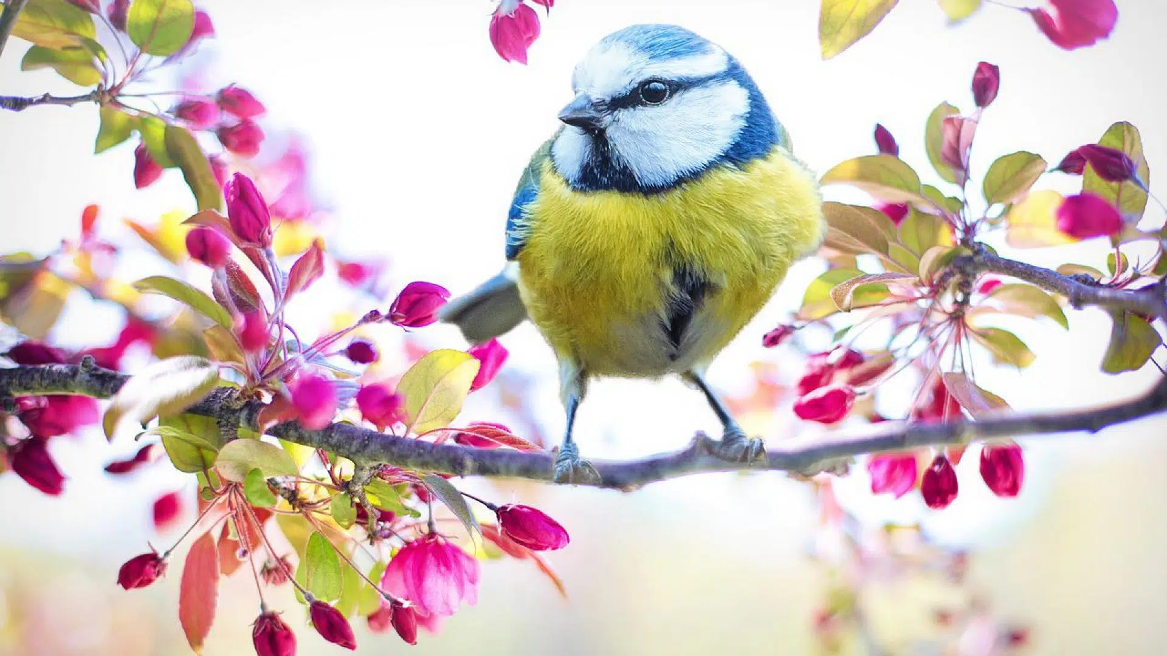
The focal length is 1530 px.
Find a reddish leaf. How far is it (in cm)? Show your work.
Location: (199, 591)
Edge pixels: (195, 653), (205, 533)
Size in pixels = √((205 − 195)² + (653 − 533)²) = 120 px
Actual size ≈ 2.0 cm
Depth = focal length × actual size / size in pixels = 1530 × 2.0 / 120 = 25.5 cm
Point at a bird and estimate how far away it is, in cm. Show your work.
Location: (649, 224)
Edge pixels: (558, 480), (712, 42)
Size in pixels = √((712 − 558)² + (480 − 42)²) = 464 px
Actual size ≈ 8.8 cm
Depth = focal length × actual size / size in pixels = 1530 × 8.8 / 464 = 29.0 cm
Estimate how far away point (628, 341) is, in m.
0.297
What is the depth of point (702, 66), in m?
0.281
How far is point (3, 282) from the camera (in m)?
0.271
